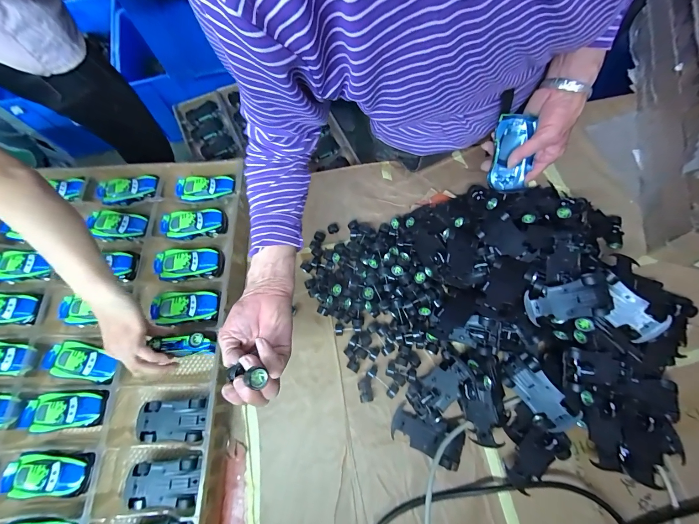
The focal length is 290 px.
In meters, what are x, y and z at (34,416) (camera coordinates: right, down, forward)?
(-0.476, 0.234, 0.445)

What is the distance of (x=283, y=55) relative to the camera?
22.1 centimetres

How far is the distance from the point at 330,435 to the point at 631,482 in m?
0.425

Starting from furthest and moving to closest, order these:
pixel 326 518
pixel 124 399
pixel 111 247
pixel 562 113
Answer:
1. pixel 111 247
2. pixel 124 399
3. pixel 326 518
4. pixel 562 113

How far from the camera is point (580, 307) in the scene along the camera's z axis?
1.343ft

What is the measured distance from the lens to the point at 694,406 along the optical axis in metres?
0.444

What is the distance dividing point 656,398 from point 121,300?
0.773m

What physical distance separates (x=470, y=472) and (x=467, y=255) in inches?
12.90

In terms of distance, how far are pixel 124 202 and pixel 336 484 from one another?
633mm

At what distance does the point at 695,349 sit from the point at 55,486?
1003 millimetres

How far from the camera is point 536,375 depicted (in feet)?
1.413

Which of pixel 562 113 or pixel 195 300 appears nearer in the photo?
pixel 562 113

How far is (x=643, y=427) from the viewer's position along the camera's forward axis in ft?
1.353

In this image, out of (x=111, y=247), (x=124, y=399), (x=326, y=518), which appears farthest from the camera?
(x=111, y=247)

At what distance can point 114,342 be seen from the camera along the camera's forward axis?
39.9 centimetres

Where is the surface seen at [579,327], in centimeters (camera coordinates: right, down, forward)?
(32.4, 9.3, 41.6)

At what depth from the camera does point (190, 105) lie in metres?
0.988

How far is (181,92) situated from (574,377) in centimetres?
152.1

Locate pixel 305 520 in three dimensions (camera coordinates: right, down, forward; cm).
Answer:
(-6.3, 37.0, 42.2)

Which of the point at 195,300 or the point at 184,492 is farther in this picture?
the point at 195,300

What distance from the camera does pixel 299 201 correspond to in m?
0.404

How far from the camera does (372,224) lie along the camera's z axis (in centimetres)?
57.3
